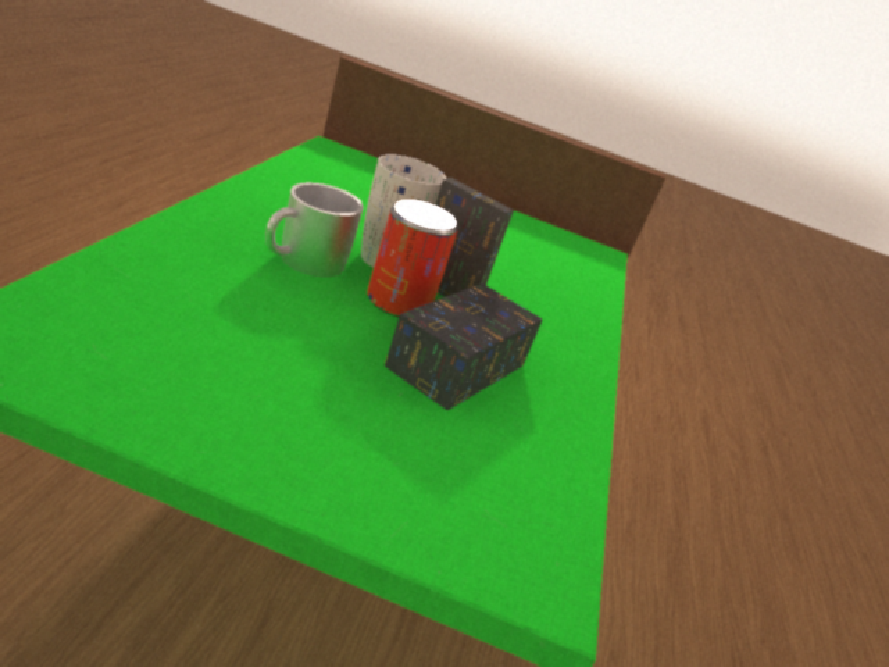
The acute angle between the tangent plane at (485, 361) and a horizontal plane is 90°.
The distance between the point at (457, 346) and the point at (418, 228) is 15.0 centimetres.
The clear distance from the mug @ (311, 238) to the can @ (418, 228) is 3.7 centimetres.
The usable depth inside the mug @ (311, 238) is 7.3 centimetres.
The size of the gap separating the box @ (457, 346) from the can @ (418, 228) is 3.8 centimetres.
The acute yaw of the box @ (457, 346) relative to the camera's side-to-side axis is 53°.
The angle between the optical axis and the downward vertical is 61°.
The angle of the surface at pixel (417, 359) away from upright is 0°.
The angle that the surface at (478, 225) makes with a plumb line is 0°.
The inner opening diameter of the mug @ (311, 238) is 7.3 centimetres.
